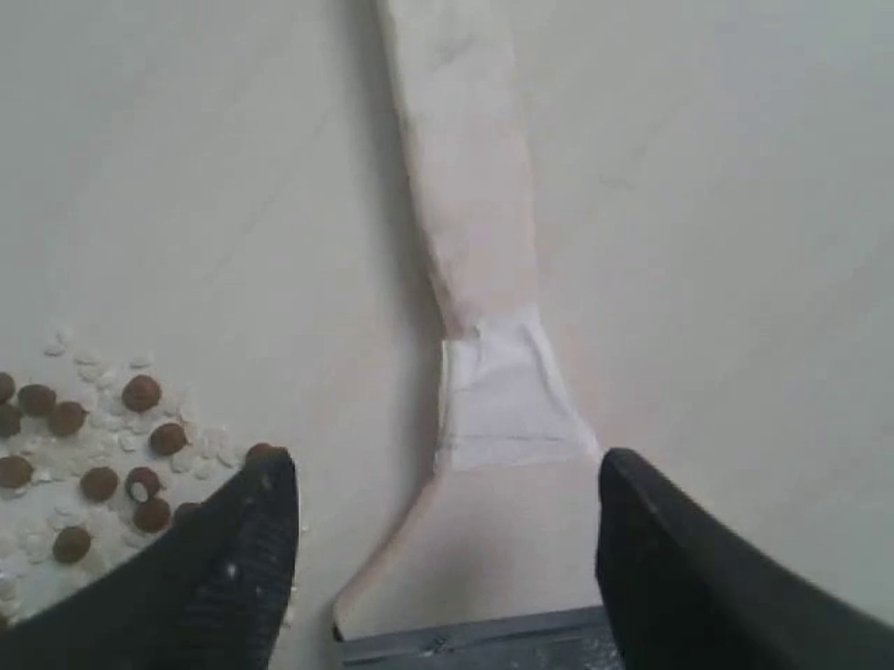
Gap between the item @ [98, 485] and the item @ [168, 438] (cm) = 1 cm
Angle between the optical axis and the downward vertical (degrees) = 9 deg
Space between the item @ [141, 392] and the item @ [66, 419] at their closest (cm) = 1 cm
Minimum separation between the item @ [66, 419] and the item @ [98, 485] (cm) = 1 cm
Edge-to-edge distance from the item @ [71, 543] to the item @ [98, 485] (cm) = 1 cm
